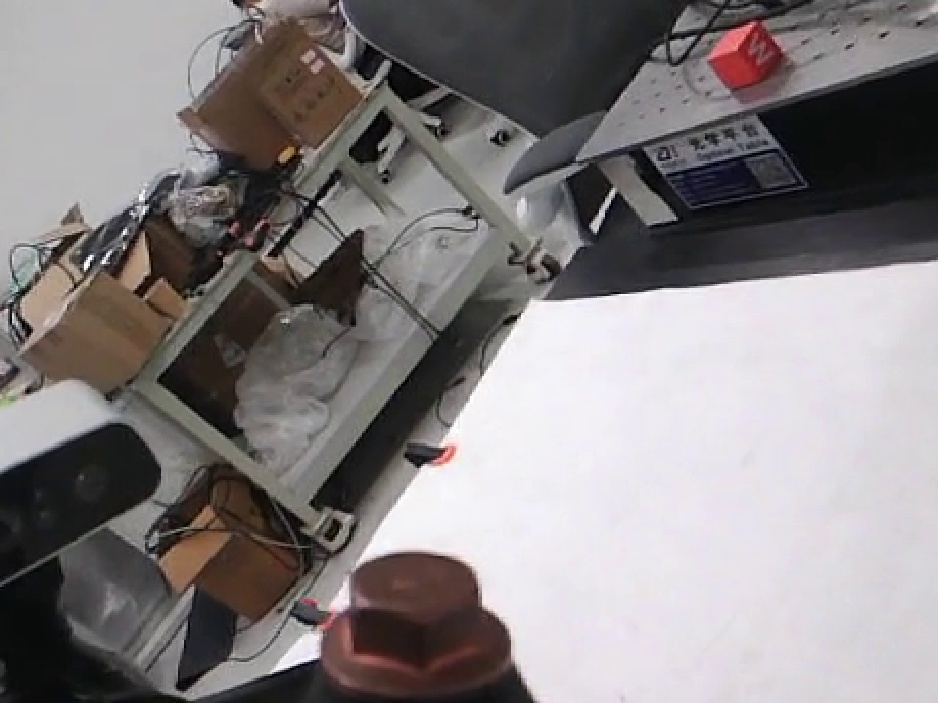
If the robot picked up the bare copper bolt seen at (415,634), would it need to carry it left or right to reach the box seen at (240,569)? Left.
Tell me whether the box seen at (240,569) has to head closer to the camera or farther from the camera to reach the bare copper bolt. Closer.
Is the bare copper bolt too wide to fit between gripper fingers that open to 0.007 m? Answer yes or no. Yes.
